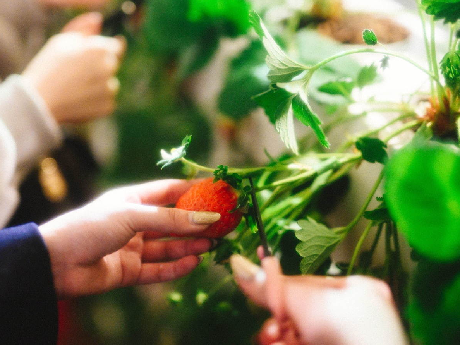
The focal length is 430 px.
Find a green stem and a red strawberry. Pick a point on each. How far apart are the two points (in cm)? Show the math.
Green stem: at (369, 50), depth: about 25.3 cm
Red strawberry: at (213, 203), depth: about 28.7 cm
Offset across the image: about 12.6 cm
Depth offset = 28.7 - 25.3 = 3.4 cm
Total distance = sqrt(offset across the image^2 + depth offset^2) = sqrt(12.6^2 + 3.4^2) = 13.1 cm
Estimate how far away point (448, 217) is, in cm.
17.8
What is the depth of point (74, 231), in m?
0.324
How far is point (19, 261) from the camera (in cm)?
32.3
